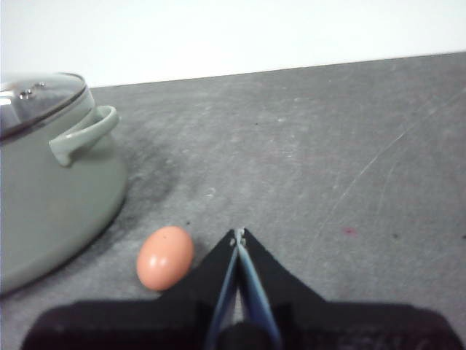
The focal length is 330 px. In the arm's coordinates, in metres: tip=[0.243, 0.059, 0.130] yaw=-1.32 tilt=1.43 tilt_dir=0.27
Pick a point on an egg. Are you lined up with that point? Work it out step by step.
Egg: at (165, 255)
Spot straight below the gripper: below the image
Gap right in the image ≈ -0.070 m
Gap up in the image ≈ 0.092 m
Image right, in the arm's axes = (cos(yaw), sin(yaw)) = (cos(-1.32), sin(-1.32)) = (0.248, -0.969)
Image up, in the arm's axes = (-sin(yaw), cos(yaw)) = (0.969, 0.248)
Move = gap right × image right + gap up × image up = -0.070 × (0.248, -0.969) + 0.092 × (0.969, 0.248) = (0.072, 0.091) m
Target = tip + move = (0.243, 0.059) + (0.072, 0.091) = (0.315, 0.150) m
Length of the move = √(0.072² + 0.091²) = 0.116 m
Lined up (within 0.02 m)? 0.116 ≥ 0.02, so no
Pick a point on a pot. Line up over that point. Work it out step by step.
Pot: at (63, 170)
Spot straight below the gripper: below the image
Gap right in the image ≈ -0.152 m
Gap up in the image ≈ 0.139 m
Image right, in the arm's axes = (cos(yaw), sin(yaw)) = (cos(-1.32), sin(-1.32)) = (0.248, -0.969)
Image up, in the arm's axes = (-sin(yaw), cos(yaw)) = (0.969, 0.248)
Move = gap right × image right + gap up × image up = -0.152 × (0.248, -0.969) + 0.139 × (0.969, 0.248) = (0.097, 0.182) m
Target = tip + move = (0.243, 0.059) + (0.097, 0.182) = (0.340, 0.241) m
Length of the move = √(0.097² + 0.182²) = 0.206 m
Lined up before moving (within 0.02 m)? 0.206 ≥ 0.02, so no
